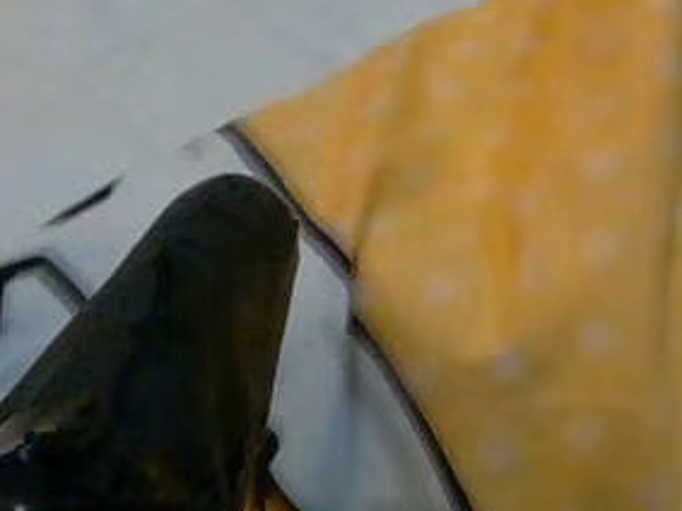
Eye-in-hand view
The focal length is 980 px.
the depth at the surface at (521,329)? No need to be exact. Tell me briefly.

In camera coordinates, the surface at (521,329) has a depth of 28 cm.

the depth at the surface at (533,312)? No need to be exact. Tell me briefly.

In camera coordinates, the surface at (533,312) has a depth of 28 cm.

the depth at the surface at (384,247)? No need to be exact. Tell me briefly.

In camera coordinates, the surface at (384,247) has a depth of 30 cm.

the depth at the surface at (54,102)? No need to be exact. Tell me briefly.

In camera coordinates, the surface at (54,102) has a depth of 38 cm.

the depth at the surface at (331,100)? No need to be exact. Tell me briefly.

In camera coordinates, the surface at (331,100) has a depth of 34 cm.

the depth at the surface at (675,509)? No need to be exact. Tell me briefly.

In camera coordinates, the surface at (675,509) has a depth of 29 cm.

